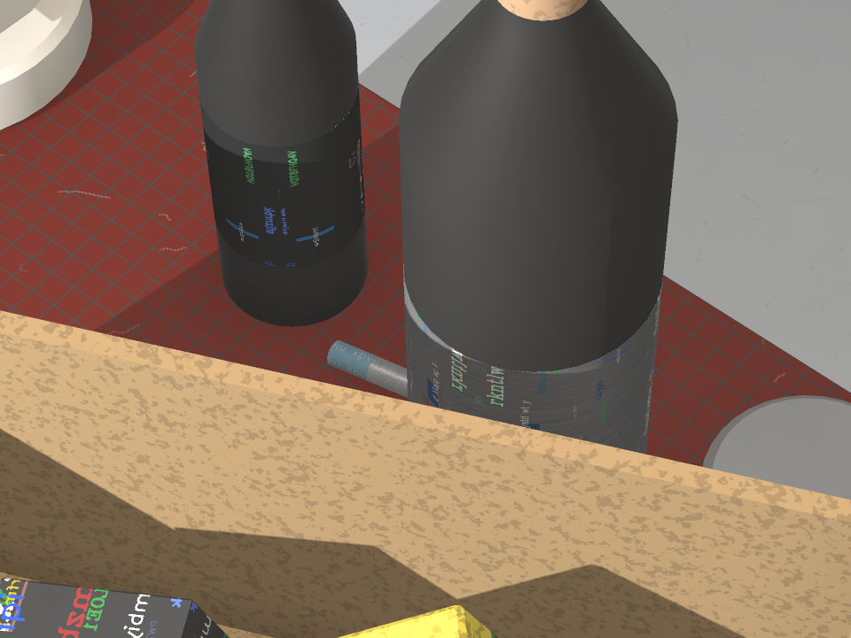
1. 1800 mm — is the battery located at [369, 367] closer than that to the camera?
Yep.
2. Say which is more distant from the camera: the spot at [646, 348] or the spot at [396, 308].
spot at [396, 308]
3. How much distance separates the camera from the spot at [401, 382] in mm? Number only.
1063
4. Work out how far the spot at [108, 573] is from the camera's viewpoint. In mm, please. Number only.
1000
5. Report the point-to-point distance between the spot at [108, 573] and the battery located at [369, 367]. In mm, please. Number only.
139
